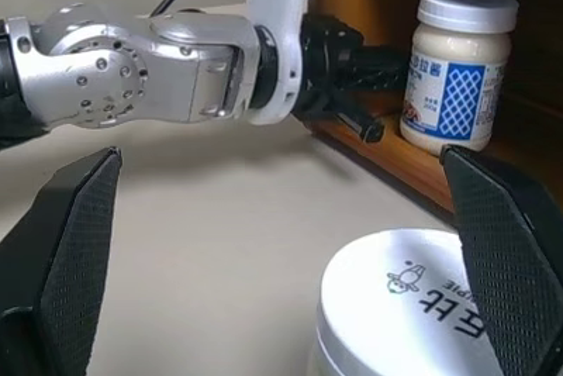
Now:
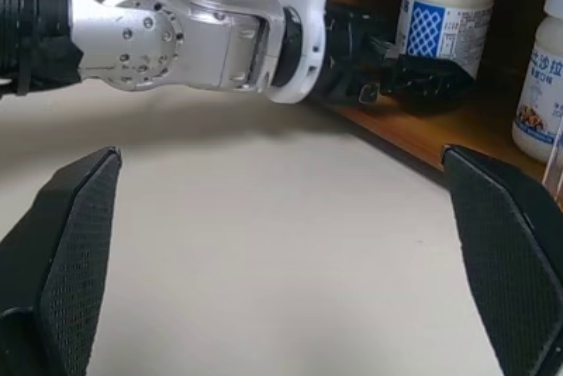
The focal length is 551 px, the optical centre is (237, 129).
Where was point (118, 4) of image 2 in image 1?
moved
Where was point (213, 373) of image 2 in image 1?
out of view
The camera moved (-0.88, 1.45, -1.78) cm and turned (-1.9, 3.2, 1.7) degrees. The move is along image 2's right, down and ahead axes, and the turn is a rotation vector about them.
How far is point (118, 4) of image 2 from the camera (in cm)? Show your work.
In image 1: it moved, so can't triangulate
Depth by eye: about 26.1 cm
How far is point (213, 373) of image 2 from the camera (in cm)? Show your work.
In image 1: out of view, so can't triangulate
Depth by eye: about 20.9 cm
